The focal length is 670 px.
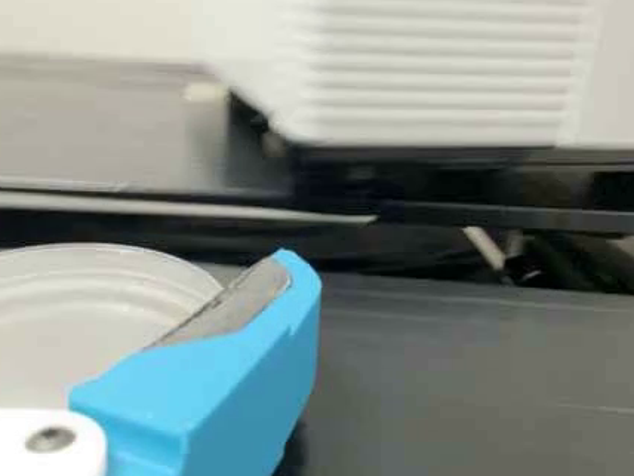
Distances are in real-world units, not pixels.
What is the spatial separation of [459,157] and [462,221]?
0.055 m

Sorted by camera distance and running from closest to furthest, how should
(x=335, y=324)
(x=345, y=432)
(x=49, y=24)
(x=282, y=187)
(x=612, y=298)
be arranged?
(x=345, y=432) → (x=335, y=324) → (x=612, y=298) → (x=282, y=187) → (x=49, y=24)

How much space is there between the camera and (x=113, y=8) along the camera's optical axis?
2.770ft

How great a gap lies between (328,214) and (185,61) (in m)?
0.580

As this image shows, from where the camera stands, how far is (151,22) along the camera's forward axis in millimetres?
856

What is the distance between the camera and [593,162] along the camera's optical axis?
0.336 m

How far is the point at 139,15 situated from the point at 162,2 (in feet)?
0.113

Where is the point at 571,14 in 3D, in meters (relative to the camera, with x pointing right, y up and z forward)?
(0.106, 0.094, 0.286)

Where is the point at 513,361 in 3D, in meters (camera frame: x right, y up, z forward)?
(0.060, -0.037, 0.213)

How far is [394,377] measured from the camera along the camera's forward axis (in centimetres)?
19.9

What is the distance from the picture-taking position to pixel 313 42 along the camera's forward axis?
26.8 centimetres

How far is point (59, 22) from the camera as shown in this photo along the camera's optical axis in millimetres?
846

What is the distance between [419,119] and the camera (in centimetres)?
28.9

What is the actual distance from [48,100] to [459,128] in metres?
0.394

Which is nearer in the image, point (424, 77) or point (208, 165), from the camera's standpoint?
point (424, 77)

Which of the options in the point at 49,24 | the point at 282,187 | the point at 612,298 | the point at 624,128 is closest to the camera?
the point at 612,298

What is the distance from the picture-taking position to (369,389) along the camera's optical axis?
0.192 meters

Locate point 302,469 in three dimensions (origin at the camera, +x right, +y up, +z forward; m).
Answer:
(-0.003, -0.054, 0.159)

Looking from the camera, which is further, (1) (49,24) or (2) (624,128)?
(1) (49,24)

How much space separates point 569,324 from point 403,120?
0.345 feet

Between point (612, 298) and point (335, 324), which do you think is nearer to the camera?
point (335, 324)

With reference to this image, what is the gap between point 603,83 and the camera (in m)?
0.302

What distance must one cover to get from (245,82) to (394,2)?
13.6 cm
